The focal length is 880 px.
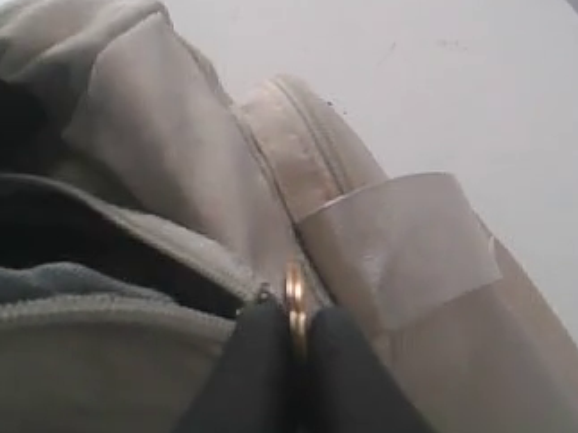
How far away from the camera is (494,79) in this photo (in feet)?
1.968

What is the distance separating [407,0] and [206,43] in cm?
16.0

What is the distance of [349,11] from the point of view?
632 millimetres

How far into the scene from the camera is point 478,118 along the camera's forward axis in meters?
0.573

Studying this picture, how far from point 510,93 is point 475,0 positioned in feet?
0.335

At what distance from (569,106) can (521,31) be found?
3.12 inches

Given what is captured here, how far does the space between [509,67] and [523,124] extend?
5.6 centimetres

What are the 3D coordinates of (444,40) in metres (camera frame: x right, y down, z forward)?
(0.111, -0.126, 0.621)

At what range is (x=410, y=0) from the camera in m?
0.648

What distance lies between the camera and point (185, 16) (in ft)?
2.005

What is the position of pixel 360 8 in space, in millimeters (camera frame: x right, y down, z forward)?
(53, -153, 636)

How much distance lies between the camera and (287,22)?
24.31 inches

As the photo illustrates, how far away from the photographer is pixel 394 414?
0.090 metres

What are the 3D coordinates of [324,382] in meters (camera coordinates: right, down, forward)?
(0.004, 0.018, 0.098)

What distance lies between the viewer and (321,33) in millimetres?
614

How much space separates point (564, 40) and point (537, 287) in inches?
8.91

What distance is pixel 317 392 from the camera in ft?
0.324
